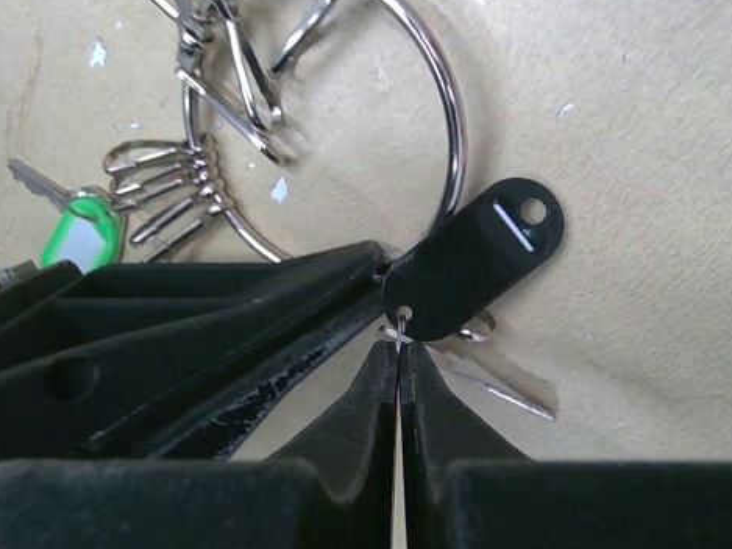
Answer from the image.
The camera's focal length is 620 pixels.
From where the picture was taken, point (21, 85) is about 20.7 centimetres away.
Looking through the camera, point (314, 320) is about 14.9 centimetres away.
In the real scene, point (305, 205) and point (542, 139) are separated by 6.8 centimetres, point to point.
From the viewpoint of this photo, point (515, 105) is 14.1 centimetres away.
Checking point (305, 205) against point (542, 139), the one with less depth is point (542, 139).
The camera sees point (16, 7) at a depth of 19.7 centimetres.
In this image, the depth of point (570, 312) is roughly 15.1 centimetres.
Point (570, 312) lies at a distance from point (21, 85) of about 18.8 centimetres.
